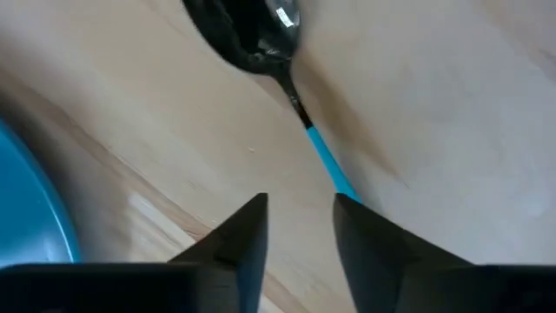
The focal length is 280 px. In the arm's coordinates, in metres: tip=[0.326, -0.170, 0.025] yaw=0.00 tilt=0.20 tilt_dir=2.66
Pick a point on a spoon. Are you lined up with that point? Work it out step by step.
Spoon: at (276, 52)
Going straight down, the gripper lands at: (312, 180)
Error right in the picture ≈ -0.015 m
Error up in the picture ≈ 0.060 m
Picture right, in the arm's axes = (cos(yaw), sin(yaw)) = (cos(0.00), sin(0.00)) = (1.000, 0.000)
Picture up, in the arm's axes = (-sin(yaw), cos(yaw)) = (0.000, 1.000)
Move = error right * picture right + error up * picture up = -0.015 * (1.000, 0.000) + 0.060 * (0.000, 1.000) = (-0.015, 0.060) m
Target = tip + move = (0.326, -0.170) + (-0.015, 0.060) = (0.311, -0.110) m
Distance to move = sqrt((-0.015)^2 + 0.060^2) = 0.062 m
Lined up (within 0.02 m)? 0.062 >= 0.02, so no
